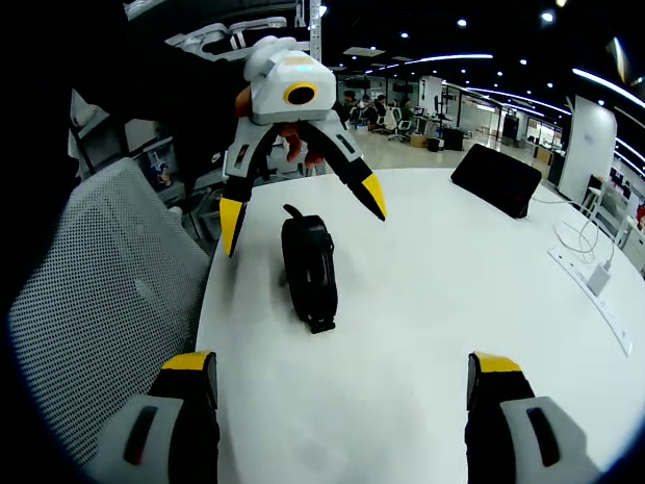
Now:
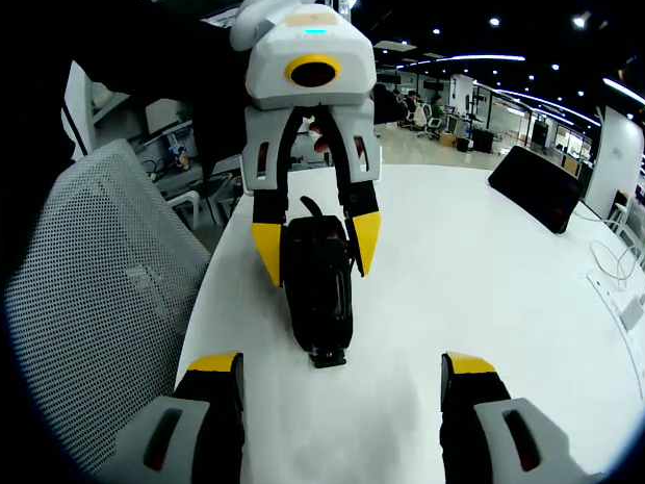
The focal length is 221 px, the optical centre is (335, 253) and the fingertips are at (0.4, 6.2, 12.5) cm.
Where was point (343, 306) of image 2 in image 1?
[329, 278]
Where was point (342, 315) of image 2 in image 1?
[328, 285]
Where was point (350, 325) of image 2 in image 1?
[335, 294]
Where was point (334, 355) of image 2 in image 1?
[326, 321]
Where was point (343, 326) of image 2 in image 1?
[330, 294]
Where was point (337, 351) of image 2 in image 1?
[328, 317]
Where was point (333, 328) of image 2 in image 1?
[323, 297]
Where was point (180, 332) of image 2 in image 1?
[183, 337]
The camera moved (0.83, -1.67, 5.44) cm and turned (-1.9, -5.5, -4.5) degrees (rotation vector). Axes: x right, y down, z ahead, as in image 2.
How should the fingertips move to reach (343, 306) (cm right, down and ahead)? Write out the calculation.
In image 1: (329, 278)
Lens distortion: small
With the camera's turn undone = (329, 278) rotated by (1.9, 5.5, 4.5) degrees = (349, 271)
Parallax in y = 271 - 306 = -35 px
Pixels from centre = 271 - 253 = 18 px
Depth = (focal length · move down - pixels from centre · move ahead) / parallax = (221 · (-1.67) - 18 · 5.44) / (-35) = (-369.07 - 97.92) / (-35) = -466.99 / (-35) = 13.3 cm
Right of the camera = (x - centre x) · depth / focal length = (343 - 335) · 13.3 / 221 = 0.5 cm
Down from the camera = (y - centre y) · depth / focal length = (306 - 253) · 13.3 / 221 = 3.2 cm
From the fingertips = (right, down, depth) - fingertips = (0.5, 3.2, 13.3) - (0.4, 6.2, 12.5) = (0.1, -3.0, 0.8) cm
Would the fingertips close on that exact spot? no
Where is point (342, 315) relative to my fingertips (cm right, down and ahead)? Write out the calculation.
In image 1: (328, 285)
Lens distortion: small
With the camera's turn undone = (328, 285) rotated by (1.9, 5.5, 4.5) degrees = (347, 278)
Parallax in y = 278 - 315 = -37 px
Pixels from centre = 278 - 253 = 25 px
Depth = (focal length · move down - pixels from centre · move ahead) / parallax = (221 · (-1.67) - 25 · 5.44) / (-37) = (-369.07 - 136) / (-37) = -505.07 / (-37) = 13.7 cm
Right of the camera ≈ 0.5 cm
Down from the camera ≈ 4.0 cm
From the fingertips = (right, down, depth) - fingertips = (0.5, 4.0, 13.7) - (0.4, 6.2, 12.5) = (0.1, -2.2, 1.2) cm
Would the fingertips close on that exact spot? no
